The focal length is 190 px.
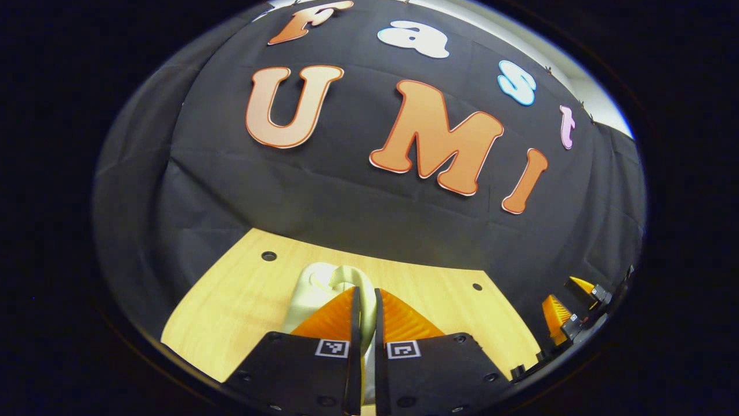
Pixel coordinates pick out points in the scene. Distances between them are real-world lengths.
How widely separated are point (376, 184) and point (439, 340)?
48.9 cm

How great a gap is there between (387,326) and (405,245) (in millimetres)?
564

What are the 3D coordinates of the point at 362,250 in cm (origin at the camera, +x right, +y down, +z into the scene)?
(-2.6, 17.2, 64.0)

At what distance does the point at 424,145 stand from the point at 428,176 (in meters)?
0.10

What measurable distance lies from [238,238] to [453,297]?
0.86 metres

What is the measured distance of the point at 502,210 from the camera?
551 mm

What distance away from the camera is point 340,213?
0.57 meters

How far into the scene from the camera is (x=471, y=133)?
0.44 m

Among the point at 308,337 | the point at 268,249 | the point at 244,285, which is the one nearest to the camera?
the point at 308,337

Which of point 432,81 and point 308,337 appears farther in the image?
point 432,81

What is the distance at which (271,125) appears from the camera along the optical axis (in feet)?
1.40

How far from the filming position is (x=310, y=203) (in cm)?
55.7

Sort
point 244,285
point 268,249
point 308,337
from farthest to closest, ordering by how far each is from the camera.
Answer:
point 268,249 > point 244,285 > point 308,337

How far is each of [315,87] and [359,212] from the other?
443mm

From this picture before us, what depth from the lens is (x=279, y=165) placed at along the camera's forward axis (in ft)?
1.62

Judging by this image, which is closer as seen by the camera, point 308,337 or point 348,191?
point 308,337

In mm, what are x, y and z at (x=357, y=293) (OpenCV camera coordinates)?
(-9, 74, 126)

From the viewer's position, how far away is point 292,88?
1.255 feet

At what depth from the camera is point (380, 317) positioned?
0.09m

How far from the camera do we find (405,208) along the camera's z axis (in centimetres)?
56.2

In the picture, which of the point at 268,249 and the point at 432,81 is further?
the point at 268,249

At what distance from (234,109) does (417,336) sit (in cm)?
71.1

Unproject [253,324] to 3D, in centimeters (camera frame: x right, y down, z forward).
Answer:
(-26.7, 30.2, 27.5)
